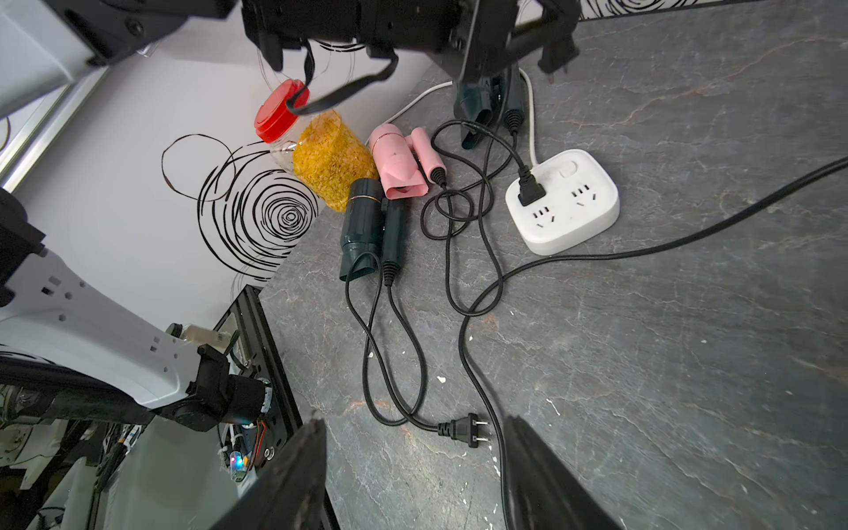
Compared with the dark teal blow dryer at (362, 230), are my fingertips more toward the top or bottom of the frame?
bottom
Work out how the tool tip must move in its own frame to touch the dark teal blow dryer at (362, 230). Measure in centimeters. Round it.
8 to the left, 7 down, 36 forward
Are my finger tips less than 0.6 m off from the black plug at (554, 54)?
yes
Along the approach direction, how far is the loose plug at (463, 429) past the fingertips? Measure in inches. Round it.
5
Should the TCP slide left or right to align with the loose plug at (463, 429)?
right
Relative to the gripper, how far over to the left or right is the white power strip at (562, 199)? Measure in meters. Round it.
0.15 to the right
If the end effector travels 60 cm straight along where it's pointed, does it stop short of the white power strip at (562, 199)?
no
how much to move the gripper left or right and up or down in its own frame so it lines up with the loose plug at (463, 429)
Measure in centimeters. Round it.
4 to the right, 17 down
